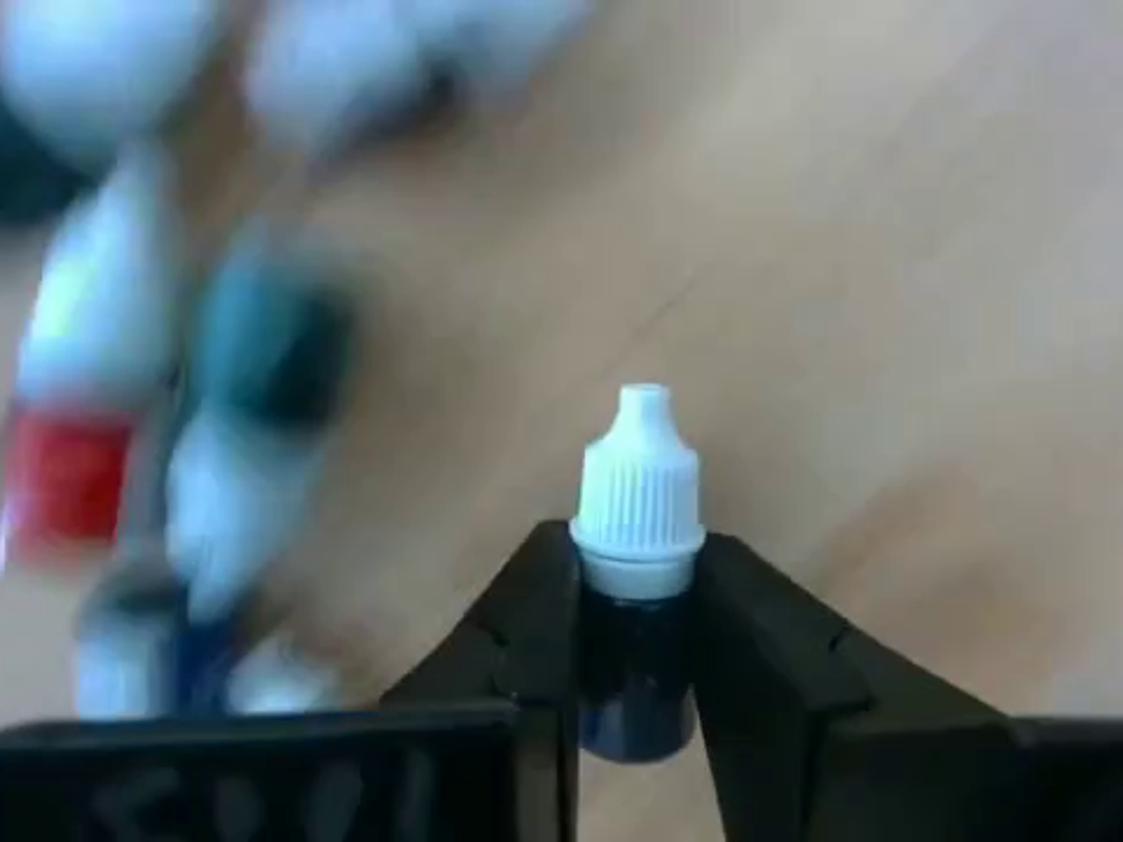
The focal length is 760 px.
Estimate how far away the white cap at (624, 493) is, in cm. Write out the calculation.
Physical size ~ 1.5 cm
Edges: (578, 498), (697, 486)
Size in pixels = sqrt((697 - 578)**2 + (498 - 486)**2) = 120 px
Depth = focal length * physical size / size in pixels = 760 * 1.5 / 120 = 9.5 cm
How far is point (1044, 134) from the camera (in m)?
0.112
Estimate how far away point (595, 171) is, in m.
0.111
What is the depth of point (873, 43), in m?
0.109
